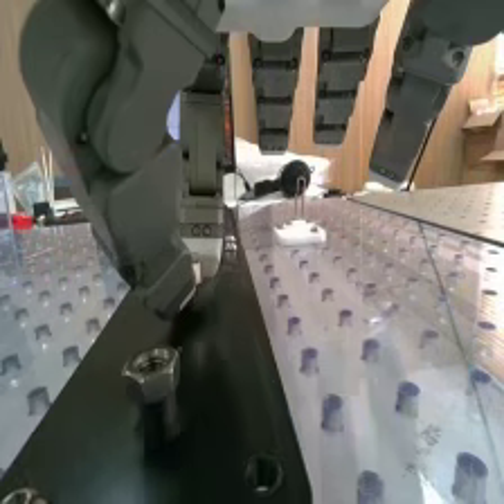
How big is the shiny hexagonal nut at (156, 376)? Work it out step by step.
True span ≈ 1.2 cm
Edges: (144, 351), (166, 395)
Span in the image = √((166 - 144)² + (395 - 351)²) = 49 px
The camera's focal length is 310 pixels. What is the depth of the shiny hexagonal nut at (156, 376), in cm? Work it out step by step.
Depth = focal length × true span / span in the image = 310 × 1.2 / 49 = 7.6 cm
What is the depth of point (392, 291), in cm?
16.3
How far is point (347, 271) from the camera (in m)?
0.20
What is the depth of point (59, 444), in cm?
7.8
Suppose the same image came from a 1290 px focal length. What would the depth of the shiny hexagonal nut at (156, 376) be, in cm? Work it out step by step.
Depth = focal length × true span / span in the image = 1290 × 1.2 / 49 = 31.6 cm
